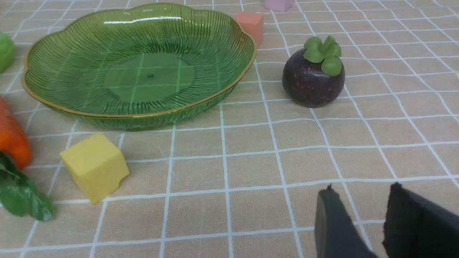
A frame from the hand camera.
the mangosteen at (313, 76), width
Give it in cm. Roughly 6.6 cm
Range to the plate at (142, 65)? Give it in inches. Roughly 16.1 in
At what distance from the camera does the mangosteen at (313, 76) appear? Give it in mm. Roughly 316 mm
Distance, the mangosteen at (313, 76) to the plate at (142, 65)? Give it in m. Roughly 0.216 m
